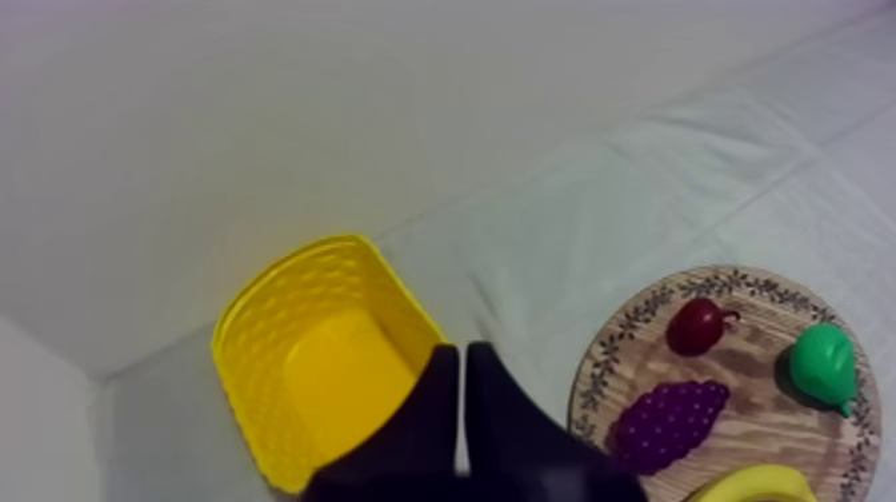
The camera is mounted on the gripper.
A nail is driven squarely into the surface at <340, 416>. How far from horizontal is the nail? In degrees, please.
88°.

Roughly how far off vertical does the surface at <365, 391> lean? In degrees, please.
90°.

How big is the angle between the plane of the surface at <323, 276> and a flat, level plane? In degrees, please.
81°.

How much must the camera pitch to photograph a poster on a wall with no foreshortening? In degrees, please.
52°.

